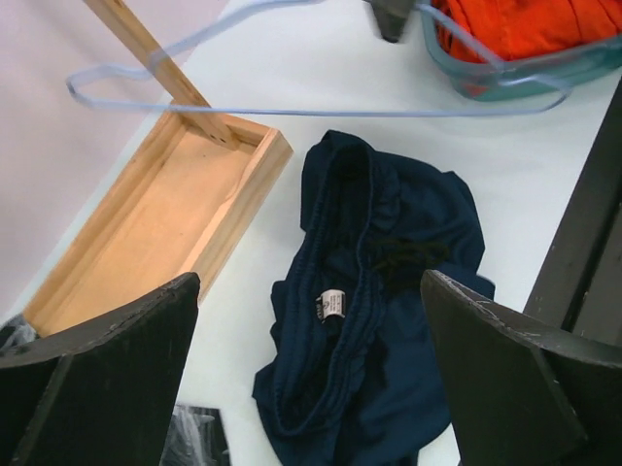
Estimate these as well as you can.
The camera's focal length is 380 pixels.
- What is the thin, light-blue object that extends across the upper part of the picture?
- A clothes hanger
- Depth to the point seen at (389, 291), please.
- Estimated at 39.2 centimeters.
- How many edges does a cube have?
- Twelve edges
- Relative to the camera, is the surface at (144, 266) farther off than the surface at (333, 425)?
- Yes.
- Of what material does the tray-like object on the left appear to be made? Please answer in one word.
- Wood
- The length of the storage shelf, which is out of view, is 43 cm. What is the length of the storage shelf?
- 43 cm
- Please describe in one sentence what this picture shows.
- A gripper's two dark fingers are positioned above a white surface bearing a dark navy garment, with a light-blue hanger across the upper part of the view, a wooden tray-like object to the left and a container of orange-red fabric at the upper right.
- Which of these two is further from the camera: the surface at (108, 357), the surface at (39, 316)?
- The farther one is the surface at (39, 316).
